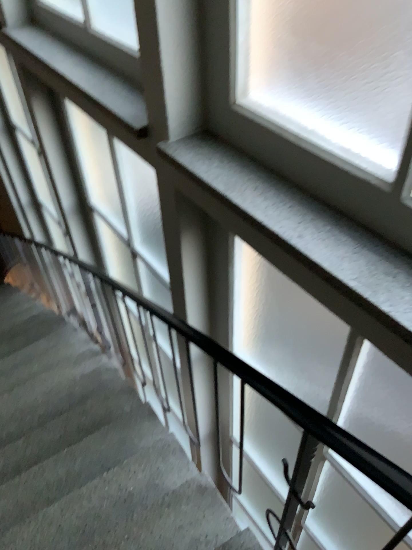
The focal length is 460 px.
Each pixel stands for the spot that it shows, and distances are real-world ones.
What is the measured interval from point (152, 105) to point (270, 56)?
0.47m

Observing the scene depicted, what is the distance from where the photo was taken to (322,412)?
1766 millimetres

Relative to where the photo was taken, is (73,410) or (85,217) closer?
(73,410)

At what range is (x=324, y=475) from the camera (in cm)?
220

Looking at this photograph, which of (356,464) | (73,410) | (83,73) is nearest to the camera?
(356,464)

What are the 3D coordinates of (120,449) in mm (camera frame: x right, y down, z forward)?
(-419, 887, 2264)

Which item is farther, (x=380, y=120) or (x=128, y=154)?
(x=128, y=154)

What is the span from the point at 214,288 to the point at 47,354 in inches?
81.2

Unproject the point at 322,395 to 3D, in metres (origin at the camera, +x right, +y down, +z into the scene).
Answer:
(0.44, 0.48, 1.73)

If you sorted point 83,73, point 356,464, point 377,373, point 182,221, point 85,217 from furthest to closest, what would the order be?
point 85,217, point 83,73, point 182,221, point 377,373, point 356,464

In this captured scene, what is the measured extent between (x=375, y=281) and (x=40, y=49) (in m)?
2.09

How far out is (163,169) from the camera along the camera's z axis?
1713mm

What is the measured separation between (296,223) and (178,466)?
1378 millimetres

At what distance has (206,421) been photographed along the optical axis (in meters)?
2.81

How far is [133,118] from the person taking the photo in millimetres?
1713

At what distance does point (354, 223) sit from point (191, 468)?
141 cm

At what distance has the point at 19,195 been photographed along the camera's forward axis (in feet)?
15.5

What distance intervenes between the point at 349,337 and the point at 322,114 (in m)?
0.65

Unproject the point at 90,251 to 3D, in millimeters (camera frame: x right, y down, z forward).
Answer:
(-911, -141, 3635)

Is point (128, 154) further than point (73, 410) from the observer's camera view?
No

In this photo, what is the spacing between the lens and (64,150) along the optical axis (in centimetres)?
306

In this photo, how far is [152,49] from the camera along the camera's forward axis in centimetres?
139

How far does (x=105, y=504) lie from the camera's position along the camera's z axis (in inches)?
78.2
